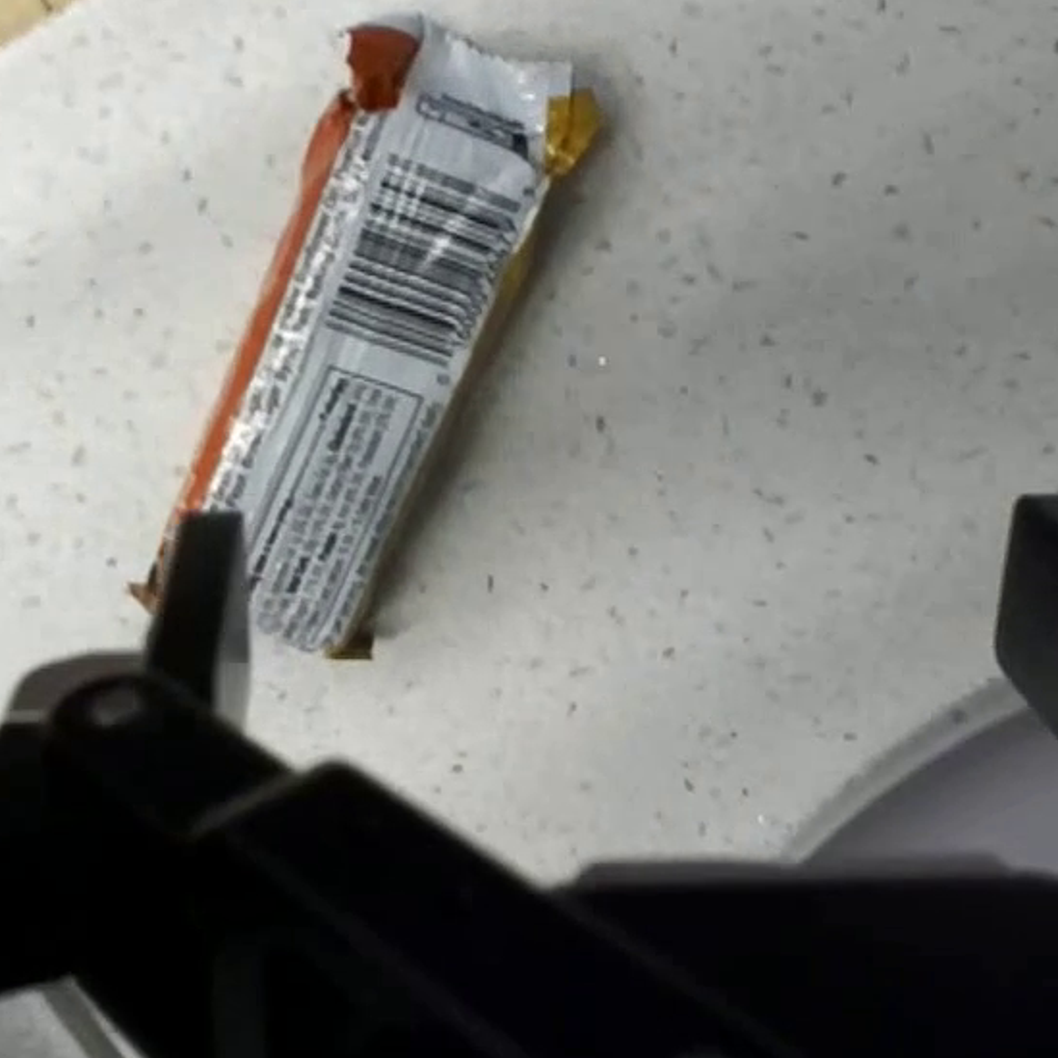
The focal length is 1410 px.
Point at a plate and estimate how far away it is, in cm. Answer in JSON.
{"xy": [985, 812], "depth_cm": 29.0}
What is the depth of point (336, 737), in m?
0.30
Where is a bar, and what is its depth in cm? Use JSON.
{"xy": [378, 357], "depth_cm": 24.2}
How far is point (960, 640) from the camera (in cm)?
28.3
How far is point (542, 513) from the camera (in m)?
0.28
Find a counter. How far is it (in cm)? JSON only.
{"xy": [794, 357], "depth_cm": 26.6}
